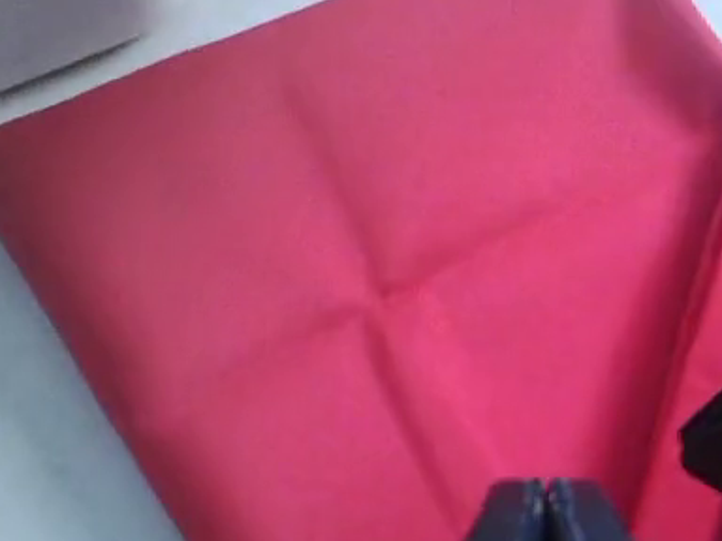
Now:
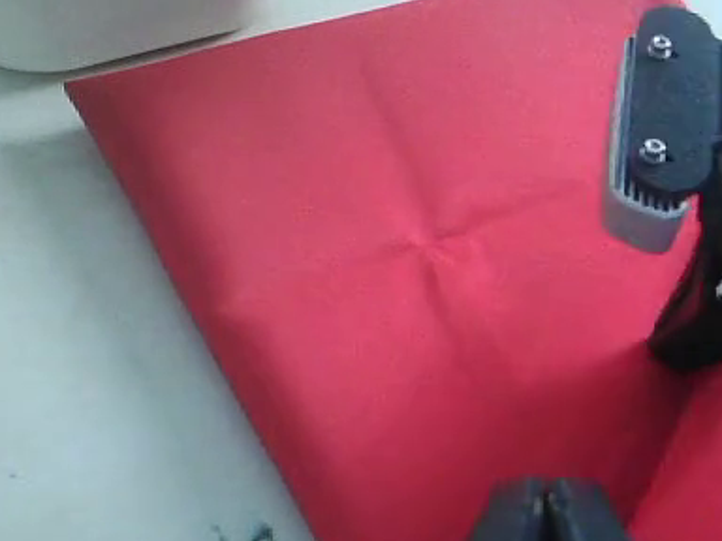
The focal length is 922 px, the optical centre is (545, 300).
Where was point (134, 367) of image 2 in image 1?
[52, 486]
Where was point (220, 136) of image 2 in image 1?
[126, 191]
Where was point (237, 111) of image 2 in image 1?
[144, 158]
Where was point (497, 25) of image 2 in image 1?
[438, 12]
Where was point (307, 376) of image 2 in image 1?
[245, 481]
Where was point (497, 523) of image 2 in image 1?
on the gripper
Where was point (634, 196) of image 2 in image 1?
moved
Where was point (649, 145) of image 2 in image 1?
moved
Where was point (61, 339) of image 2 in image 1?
out of view
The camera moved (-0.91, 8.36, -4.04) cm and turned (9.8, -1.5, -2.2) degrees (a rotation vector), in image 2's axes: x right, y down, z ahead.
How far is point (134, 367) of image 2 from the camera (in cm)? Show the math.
Same point in image 1: (52, 486)
Lens distortion: small
With the camera's turn undone = (52, 486) rotated by (-9.8, 1.5, 2.2) degrees = (49, 634)
Shift in y = 634 − 367 = 267 px
Pixels from centre = 634 − 300 = 334 px
Depth = (focal length × move down − pixels from centre × move ahead) / shift = (922 × 8.36 − 334 × (-4.04)) / 267 = (7707.92 − (-1349.36)) / 267 = 9057.28 / 267 = 33.9 cm
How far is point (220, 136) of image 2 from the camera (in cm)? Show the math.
Same point in image 1: (126, 191)
Lens distortion: small
With the camera's turn undone = (126, 191) rotated by (-9.8, 1.5, 2.2) degrees = (159, 334)
Shift in y = 334 − 136 = 198 px
Pixels from centre = 334 − 300 = 34 px
Depth = (focal length × move down − pixels from centre × move ahead) / shift = (922 × 8.36 − 34 × (-4.04)) / 198 = (7707.92 − (-137.36)) / 198 = 7845.28 / 198 = 39.6 cm
